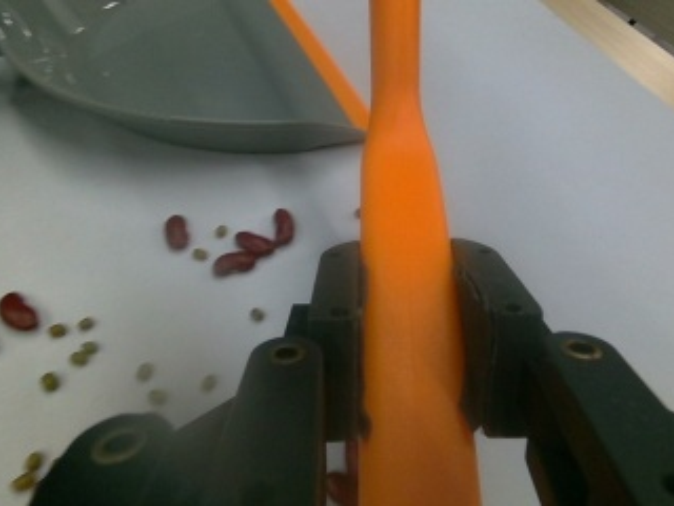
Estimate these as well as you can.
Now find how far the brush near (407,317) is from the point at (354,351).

1.5 centimetres

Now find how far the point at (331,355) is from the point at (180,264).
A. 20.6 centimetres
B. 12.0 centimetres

B.

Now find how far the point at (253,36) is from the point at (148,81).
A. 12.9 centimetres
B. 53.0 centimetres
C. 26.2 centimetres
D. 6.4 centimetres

D.

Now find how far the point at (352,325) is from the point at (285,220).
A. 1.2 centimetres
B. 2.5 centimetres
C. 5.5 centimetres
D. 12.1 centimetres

D.

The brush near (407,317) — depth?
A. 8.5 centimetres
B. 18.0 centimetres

A.

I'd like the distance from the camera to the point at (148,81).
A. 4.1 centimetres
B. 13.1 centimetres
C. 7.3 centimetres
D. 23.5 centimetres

D.

